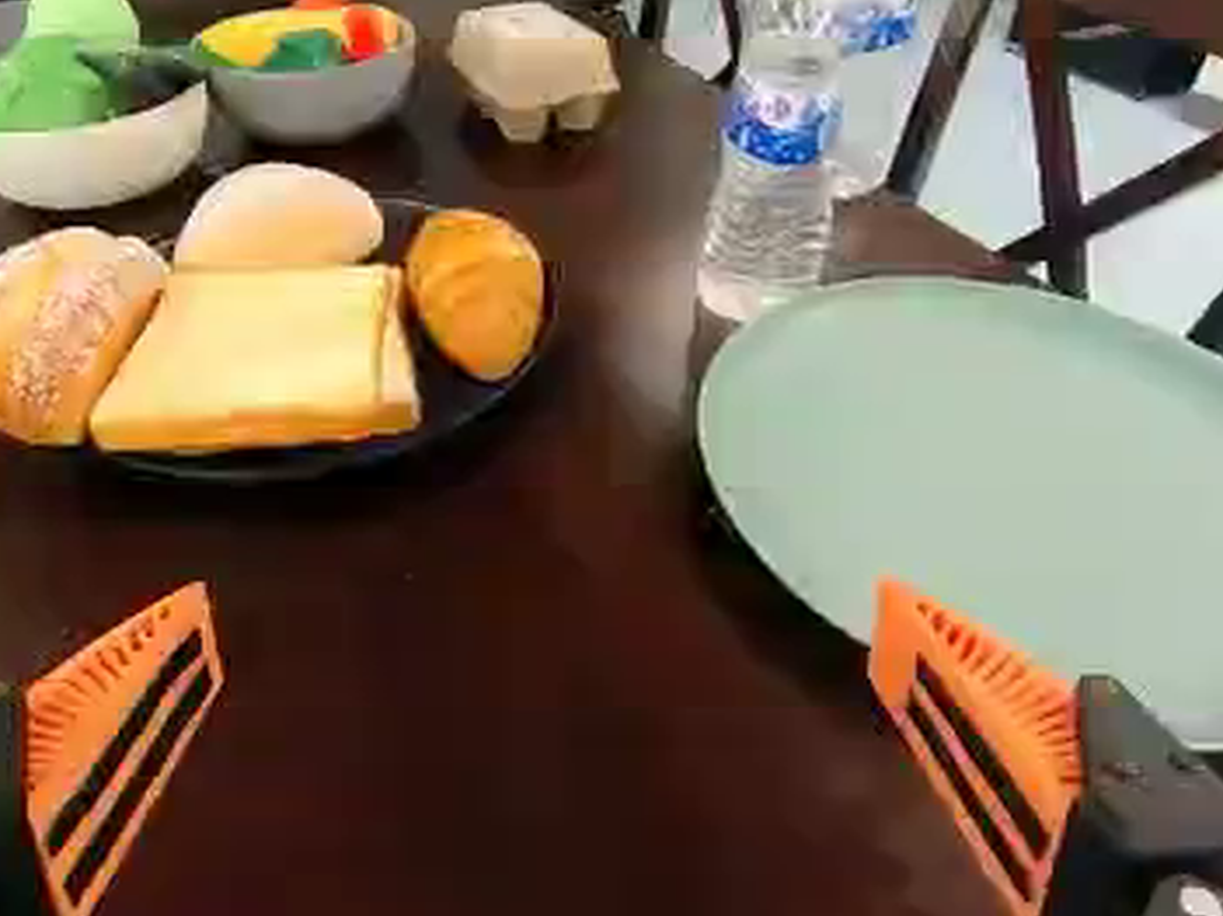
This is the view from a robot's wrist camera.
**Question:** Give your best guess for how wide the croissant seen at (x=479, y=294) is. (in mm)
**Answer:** Approximately 76 mm

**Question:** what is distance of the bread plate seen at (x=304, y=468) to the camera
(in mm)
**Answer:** Approximately 328 mm

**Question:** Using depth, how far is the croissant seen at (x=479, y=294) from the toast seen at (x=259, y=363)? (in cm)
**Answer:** Approximately 10.3 cm

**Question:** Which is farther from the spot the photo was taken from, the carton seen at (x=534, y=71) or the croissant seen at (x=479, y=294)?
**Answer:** The carton

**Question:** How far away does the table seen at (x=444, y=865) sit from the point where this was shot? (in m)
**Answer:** Approximately 0.225 m

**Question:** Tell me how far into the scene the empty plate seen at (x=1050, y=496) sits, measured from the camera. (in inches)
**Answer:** Approximately 12.7 in

